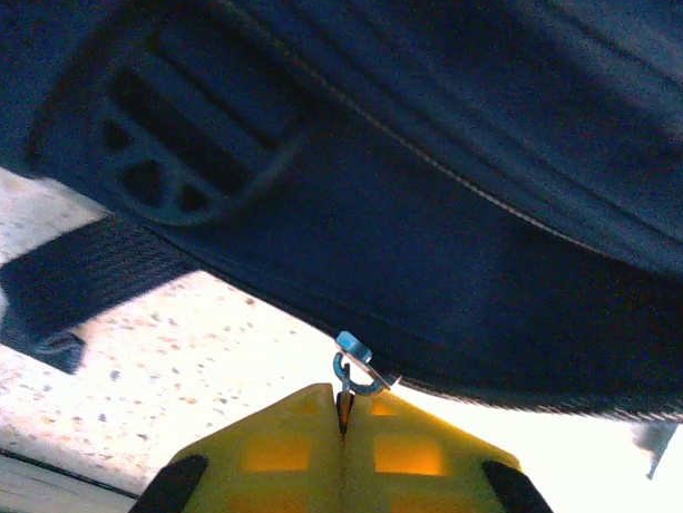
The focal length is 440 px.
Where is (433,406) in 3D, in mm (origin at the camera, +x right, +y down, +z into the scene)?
(34, 54, 158)

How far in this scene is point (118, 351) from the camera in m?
0.142

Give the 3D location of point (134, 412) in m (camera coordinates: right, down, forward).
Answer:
(-0.073, 0.055, 0.151)

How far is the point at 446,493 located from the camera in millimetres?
58

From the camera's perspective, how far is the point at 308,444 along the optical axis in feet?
0.227

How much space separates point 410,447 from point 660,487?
17.3cm

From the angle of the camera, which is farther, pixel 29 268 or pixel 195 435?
pixel 195 435

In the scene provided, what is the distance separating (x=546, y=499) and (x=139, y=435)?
162mm

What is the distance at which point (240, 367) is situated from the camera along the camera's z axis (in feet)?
0.483

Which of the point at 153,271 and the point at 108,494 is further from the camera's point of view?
the point at 108,494

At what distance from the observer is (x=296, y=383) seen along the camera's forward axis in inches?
5.94

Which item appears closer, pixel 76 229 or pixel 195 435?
pixel 76 229

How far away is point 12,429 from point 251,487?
14.2 cm

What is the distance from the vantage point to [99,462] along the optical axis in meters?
0.158

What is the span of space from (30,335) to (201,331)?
47 mm

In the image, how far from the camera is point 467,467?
6.1 centimetres

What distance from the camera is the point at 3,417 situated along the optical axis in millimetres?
149

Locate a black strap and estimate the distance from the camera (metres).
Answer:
[59, 292], 0.114 metres
